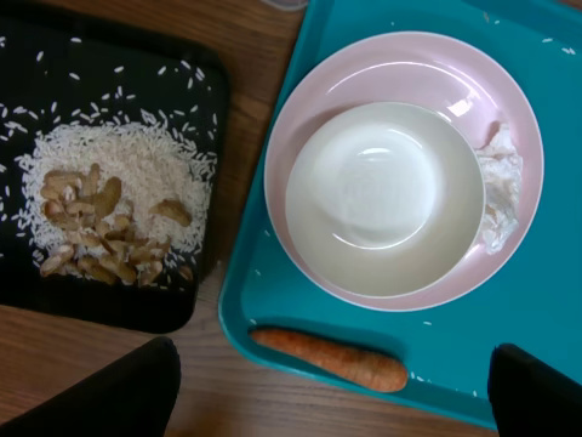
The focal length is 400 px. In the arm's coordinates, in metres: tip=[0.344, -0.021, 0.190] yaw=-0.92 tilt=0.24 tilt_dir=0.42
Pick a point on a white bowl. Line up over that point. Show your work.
White bowl: pixel (387, 187)
Spot straight below the gripper: (320, 208)
Gap right in the image ≈ 0.047 m
Gap up in the image ≈ 0.014 m
Image right, in the arm's axes = (cos(yaw), sin(yaw)) = (cos(-0.92), sin(-0.92)) = (0.606, -0.796)
Image up, in the arm's axes = (-sin(yaw), cos(yaw)) = (0.796, 0.606)
Move = gap right × image right + gap up × image up = 0.047 × (0.606, -0.796) + 0.014 × (0.796, 0.606) = (0.040, -0.029) m
Target = tip + move = (0.344, -0.021) + (0.040, -0.029) = (0.384, -0.050) m
Distance to move = √(0.040² + (-0.029)²) = 0.049 m
Already lined up (within 0.02 m)? 0.049 ≥ 0.02, so no
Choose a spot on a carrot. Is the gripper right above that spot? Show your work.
Carrot: pixel (371, 369)
Spot straight below the gripper: (320, 208)
Gap right in the image ≈ 0.038 m
Gap up in the image ≈ -0.120 m
Image right, in the arm's axes = (cos(yaw), sin(yaw)) = (cos(-0.92), sin(-0.92)) = (0.606, -0.796)
Image up, in the arm's axes = (-sin(yaw), cos(yaw)) = (0.796, 0.606)
Move = gap right × image right + gap up × image up = 0.038 × (0.606, -0.796) + (-0.120) × (0.796, 0.606) = (-0.072, -0.103) m
Target = tip + move = (0.344, -0.021) + (-0.072, -0.103) = (0.272, -0.124) m
Distance to move = √((-0.072)² + (-0.103)²) = 0.126 m
Lined up (within 0.02 m)? 0.126 ≥ 0.02, so no
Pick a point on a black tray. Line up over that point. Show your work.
Black tray: pixel (15, 80)
Spot straight below the gripper: (320, 208)
Gap right in the image ≈ -0.200 m
Gap up in the image ≈ 0.083 m
Image right, in the arm's axes = (cos(yaw), sin(yaw)) = (cos(-0.92), sin(-0.92)) = (0.606, -0.796)
Image up, in the arm's axes = (-sin(yaw), cos(yaw)) = (0.796, 0.606)
Move = gap right × image right + gap up × image up = -0.200 × (0.606, -0.796) + 0.083 × (0.796, 0.606) = (-0.055, 0.209) m
Target = tip + move = (0.344, -0.021) + (-0.055, 0.209) = (0.289, 0.188) m
Distance to move = √((-0.055)² + 0.209²) = 0.216 m
Already lined up (within 0.02 m)? 0.216 ≥ 0.02, so no
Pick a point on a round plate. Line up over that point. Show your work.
Round plate: pixel (420, 68)
Spot straight below the gripper: (320, 208)
Gap right in the image ≈ 0.064 m
Gap up in the image ≈ 0.093 m
Image right, in the arm's axes = (cos(yaw), sin(yaw)) = (cos(-0.92), sin(-0.92)) = (0.606, -0.796)
Image up, in the arm's axes = (-sin(yaw), cos(yaw)) = (0.796, 0.606)
Move = gap right × image right + gap up × image up = 0.064 × (0.606, -0.796) + 0.093 × (0.796, 0.606) = (0.113, 0.005) m
Target = tip + move = (0.344, -0.021) + (0.113, 0.005) = (0.457, -0.016) m
Distance to move = √(0.113² + 0.005²) = 0.113 m
Already lined up (within 0.02 m)? 0.113 ≥ 0.02, so no
